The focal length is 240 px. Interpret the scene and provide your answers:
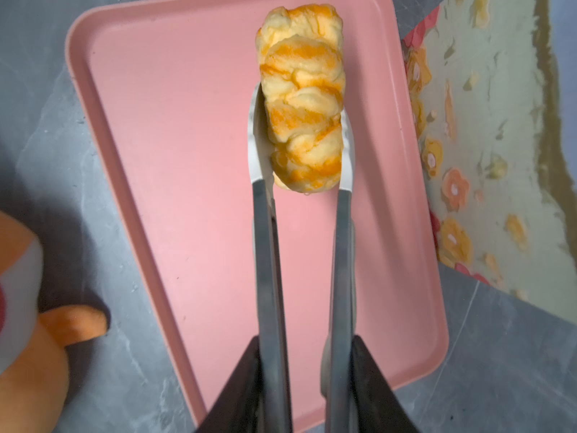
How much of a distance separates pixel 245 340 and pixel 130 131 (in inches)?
8.00

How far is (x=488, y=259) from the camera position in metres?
0.181

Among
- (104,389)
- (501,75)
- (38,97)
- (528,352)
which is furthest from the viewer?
(528,352)

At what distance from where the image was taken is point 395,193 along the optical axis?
24.3 cm

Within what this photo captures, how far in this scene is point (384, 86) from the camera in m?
0.227

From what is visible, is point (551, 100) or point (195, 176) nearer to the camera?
point (551, 100)

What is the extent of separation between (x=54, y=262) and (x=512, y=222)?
13.72 inches

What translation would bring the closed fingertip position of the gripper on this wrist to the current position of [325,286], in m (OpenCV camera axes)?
(0.033, 0.019, 0.152)

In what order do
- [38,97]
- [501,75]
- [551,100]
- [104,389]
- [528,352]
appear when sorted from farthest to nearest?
[528,352] > [104,389] > [38,97] > [501,75] > [551,100]

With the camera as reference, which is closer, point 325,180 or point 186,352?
point 325,180

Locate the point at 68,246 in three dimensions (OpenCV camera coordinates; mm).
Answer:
(-182, 23, 216)

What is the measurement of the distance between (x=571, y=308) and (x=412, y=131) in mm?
167

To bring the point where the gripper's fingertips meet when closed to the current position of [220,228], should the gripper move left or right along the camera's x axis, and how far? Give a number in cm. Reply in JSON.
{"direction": "left", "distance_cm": 6.7}

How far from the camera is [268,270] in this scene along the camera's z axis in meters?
0.083

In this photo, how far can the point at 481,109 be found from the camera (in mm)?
156

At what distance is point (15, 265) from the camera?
0.175 metres

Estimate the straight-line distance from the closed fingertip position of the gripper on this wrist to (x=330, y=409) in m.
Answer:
0.029

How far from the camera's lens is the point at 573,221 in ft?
0.383

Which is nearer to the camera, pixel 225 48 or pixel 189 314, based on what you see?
pixel 225 48

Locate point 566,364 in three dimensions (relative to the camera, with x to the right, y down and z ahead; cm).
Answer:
(38.3, 19.2, 31.4)

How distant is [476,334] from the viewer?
0.938ft

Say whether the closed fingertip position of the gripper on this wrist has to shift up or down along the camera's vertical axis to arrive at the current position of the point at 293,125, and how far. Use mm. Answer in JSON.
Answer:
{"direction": "up", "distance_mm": 95}

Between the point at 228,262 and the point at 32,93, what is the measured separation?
0.635 feet

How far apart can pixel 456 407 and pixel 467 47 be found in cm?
37.1

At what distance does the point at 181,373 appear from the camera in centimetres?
23.2

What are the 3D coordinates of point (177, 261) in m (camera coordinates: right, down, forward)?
(-0.098, 0.037, 0.226)

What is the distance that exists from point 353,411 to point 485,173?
0.176 m
